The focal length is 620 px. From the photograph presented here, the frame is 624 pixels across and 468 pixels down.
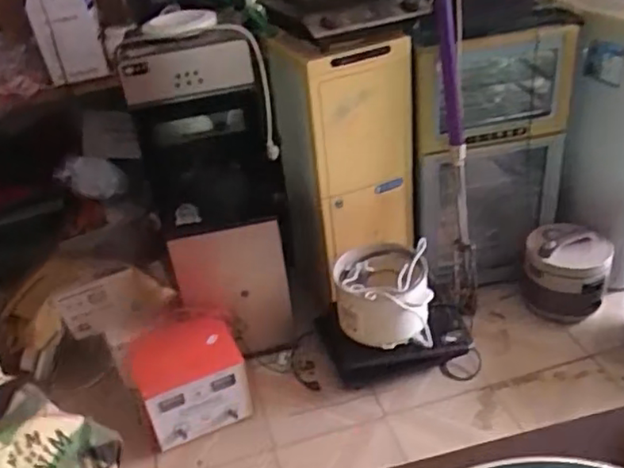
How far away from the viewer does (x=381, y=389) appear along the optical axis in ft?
5.17

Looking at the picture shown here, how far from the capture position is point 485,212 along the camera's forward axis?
5.642ft

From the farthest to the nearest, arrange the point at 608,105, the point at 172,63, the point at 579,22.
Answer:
the point at 608,105 → the point at 579,22 → the point at 172,63

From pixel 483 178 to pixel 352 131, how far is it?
0.44 m

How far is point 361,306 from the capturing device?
1454 mm

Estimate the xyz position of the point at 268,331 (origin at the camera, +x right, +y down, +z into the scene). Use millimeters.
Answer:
(-114, 255, 1610)

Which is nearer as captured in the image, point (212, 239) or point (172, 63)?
point (172, 63)

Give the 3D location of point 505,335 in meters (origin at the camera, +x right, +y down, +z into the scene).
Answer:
(0.512, 0.268, 1.672)

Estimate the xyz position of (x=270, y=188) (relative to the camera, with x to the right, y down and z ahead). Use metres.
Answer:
(-0.120, -0.132, 1.800)

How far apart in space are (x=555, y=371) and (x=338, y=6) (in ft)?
3.35

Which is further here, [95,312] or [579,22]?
[95,312]

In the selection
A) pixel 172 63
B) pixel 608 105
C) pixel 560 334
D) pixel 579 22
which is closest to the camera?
pixel 172 63

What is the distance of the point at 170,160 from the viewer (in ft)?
5.97

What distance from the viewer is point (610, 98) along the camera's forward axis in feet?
4.79

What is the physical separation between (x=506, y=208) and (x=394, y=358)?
0.53 meters

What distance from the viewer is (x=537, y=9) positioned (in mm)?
1274

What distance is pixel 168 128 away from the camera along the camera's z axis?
1.27m

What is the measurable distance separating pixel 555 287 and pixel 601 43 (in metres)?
0.60

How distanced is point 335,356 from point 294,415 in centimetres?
18.0

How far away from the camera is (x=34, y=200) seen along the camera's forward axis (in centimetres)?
177.1

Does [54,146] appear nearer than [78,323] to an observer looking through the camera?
No

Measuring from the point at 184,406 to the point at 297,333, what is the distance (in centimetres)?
35.0

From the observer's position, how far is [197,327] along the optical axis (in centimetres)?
151.1
